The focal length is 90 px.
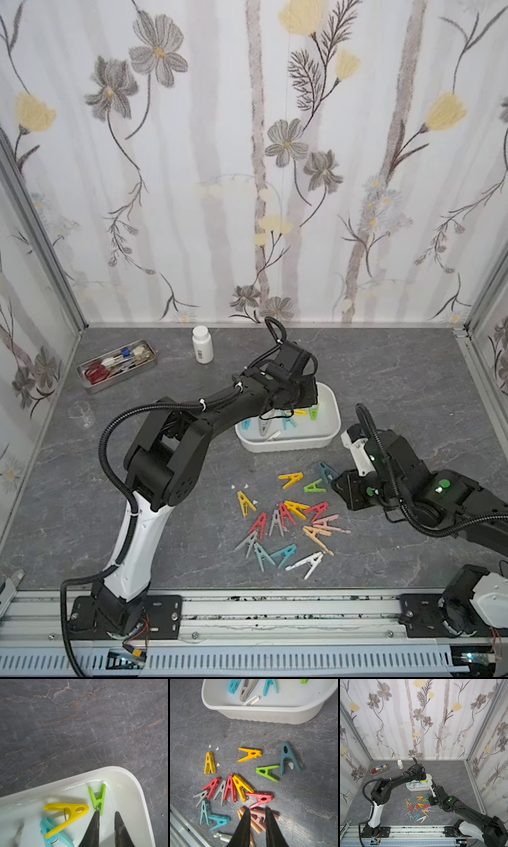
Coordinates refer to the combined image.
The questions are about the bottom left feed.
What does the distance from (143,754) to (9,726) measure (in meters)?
0.24

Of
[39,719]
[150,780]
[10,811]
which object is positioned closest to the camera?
[10,811]

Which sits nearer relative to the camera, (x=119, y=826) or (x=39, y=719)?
(x=119, y=826)

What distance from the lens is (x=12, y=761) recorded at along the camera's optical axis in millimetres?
142

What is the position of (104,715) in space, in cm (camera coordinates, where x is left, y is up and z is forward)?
(-4.2, 8.8, 18.1)

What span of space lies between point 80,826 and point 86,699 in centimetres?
20.3

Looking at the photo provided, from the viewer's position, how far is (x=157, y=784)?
202 millimetres

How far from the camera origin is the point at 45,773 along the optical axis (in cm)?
14.8

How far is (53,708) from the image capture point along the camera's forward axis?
0.16 meters

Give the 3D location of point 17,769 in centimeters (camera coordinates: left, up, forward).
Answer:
(8.0, -0.8, 14.2)

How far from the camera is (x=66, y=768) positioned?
0.507ft

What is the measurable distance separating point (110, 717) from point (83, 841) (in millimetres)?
191

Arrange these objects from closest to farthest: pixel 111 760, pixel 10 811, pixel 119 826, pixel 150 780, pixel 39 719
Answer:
1. pixel 119 826
2. pixel 10 811
3. pixel 39 719
4. pixel 111 760
5. pixel 150 780

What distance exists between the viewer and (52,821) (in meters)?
0.14

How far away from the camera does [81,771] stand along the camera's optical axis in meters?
0.16

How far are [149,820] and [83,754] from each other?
132 mm

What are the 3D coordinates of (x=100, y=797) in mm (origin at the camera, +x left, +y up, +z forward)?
(-28, -53, 153)

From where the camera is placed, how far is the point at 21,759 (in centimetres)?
14.4

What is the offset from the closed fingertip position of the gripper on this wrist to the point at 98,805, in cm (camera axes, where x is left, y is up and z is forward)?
(-0.1, -1.6, 6.1)

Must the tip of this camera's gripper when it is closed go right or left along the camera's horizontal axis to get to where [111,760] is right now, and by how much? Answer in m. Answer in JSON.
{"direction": "right", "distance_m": 0.031}

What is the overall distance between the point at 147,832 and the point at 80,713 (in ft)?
0.66

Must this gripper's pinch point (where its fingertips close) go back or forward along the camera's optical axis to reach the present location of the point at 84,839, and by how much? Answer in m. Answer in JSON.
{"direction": "back", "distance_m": 0.029}

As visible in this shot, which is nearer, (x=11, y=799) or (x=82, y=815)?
(x=11, y=799)

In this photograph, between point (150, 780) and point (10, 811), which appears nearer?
point (10, 811)

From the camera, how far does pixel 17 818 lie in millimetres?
134

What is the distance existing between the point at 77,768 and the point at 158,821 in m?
0.23

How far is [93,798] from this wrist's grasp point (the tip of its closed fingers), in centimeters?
5.5
